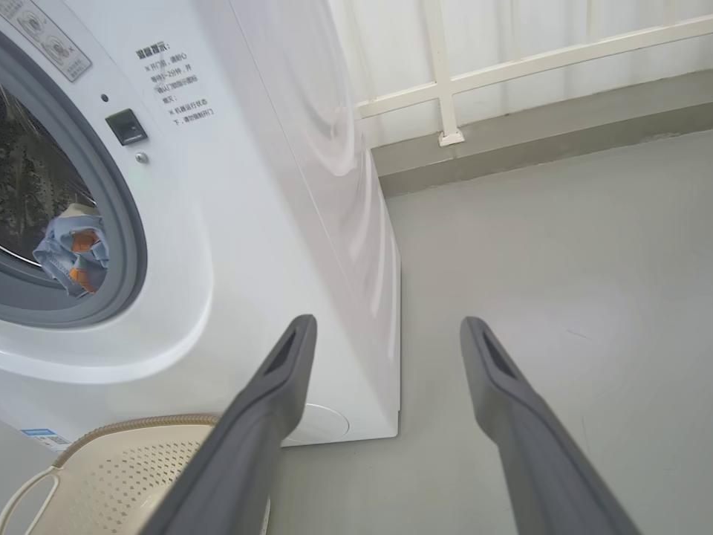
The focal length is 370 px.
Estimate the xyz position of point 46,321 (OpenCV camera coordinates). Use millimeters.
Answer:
(-338, 59, 404)

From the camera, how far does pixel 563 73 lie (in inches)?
38.10

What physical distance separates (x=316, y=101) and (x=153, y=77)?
17.9 cm

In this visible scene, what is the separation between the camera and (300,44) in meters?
0.351

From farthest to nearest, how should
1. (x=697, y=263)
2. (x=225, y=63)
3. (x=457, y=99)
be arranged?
(x=457, y=99), (x=697, y=263), (x=225, y=63)

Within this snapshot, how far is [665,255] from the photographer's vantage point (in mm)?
564

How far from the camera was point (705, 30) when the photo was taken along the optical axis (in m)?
0.800

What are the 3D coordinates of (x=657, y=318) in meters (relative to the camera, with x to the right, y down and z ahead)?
(0.429, 0.073, 0.484)

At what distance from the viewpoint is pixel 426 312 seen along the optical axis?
2.123ft

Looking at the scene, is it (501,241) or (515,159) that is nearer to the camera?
(501,241)

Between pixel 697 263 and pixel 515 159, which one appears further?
pixel 515 159

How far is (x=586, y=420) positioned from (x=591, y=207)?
49.2 centimetres

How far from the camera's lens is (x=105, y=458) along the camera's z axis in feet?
1.650

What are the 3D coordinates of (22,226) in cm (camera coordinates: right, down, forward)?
(-42.5, -5.3, 46.9)

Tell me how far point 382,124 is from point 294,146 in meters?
0.814

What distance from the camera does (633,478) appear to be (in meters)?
0.354

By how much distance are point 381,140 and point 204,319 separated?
0.861 meters

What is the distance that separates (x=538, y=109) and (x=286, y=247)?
1.044 metres

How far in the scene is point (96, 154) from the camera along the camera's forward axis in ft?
0.896

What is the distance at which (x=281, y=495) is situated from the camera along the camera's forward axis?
475 mm

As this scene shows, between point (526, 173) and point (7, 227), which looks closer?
point (7, 227)

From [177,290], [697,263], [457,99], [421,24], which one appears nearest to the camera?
[177,290]

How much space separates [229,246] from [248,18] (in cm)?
16.3
